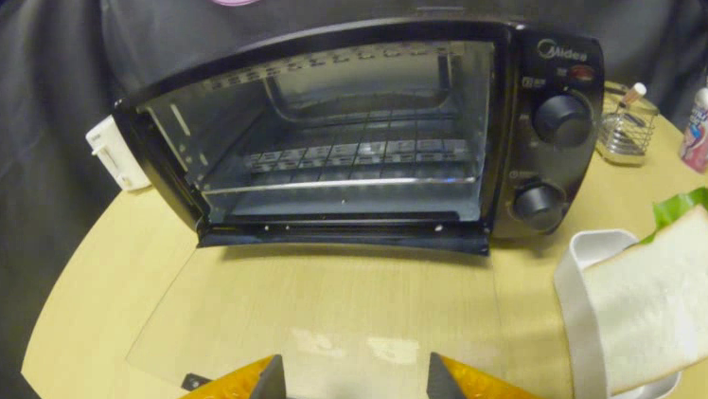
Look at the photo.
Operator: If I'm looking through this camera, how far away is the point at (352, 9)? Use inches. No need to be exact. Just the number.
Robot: 21
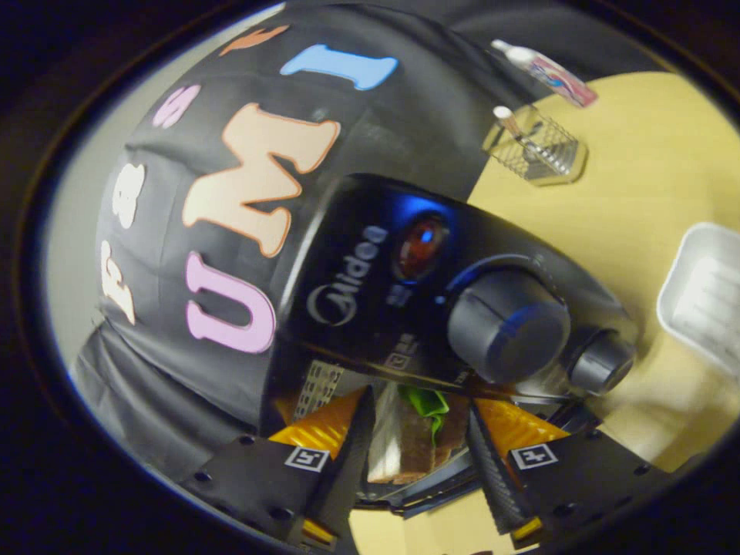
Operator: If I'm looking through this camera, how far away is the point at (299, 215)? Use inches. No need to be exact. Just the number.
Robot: 22
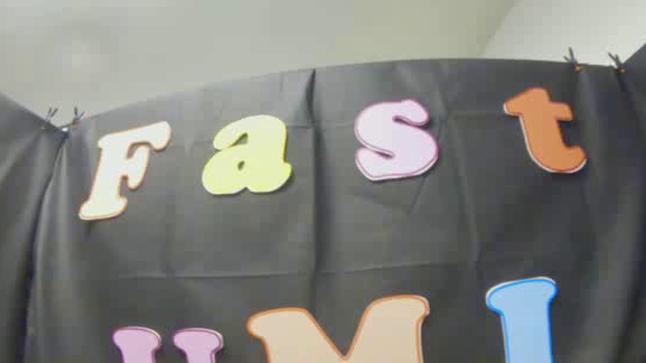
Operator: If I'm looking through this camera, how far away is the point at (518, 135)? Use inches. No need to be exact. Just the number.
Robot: 35
